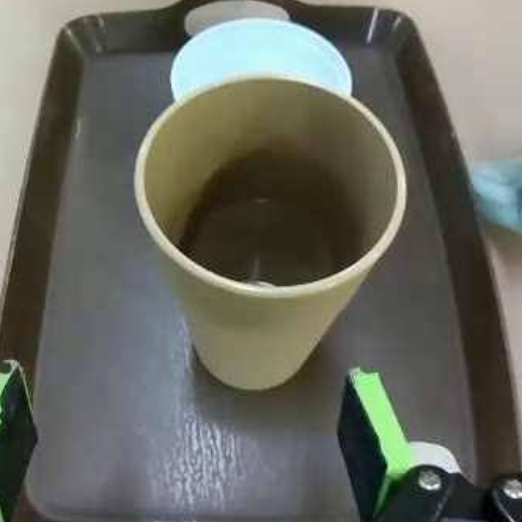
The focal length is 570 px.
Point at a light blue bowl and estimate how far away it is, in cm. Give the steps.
Location: (250, 47)
Opposite edges: (176, 60), (342, 56)
Apparent size = sqrt((342 - 176)^2 + (60 - 56)^2) = 166 px
Physical size ≈ 10.8 cm
Depth = focal length * physical size / apparent size = 570 * 10.8 / 166 = 37.1 cm
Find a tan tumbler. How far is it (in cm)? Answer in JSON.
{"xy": [271, 178], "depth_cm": 24.6}
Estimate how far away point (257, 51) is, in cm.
35.9
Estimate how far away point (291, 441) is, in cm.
28.1
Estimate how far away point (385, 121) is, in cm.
38.2
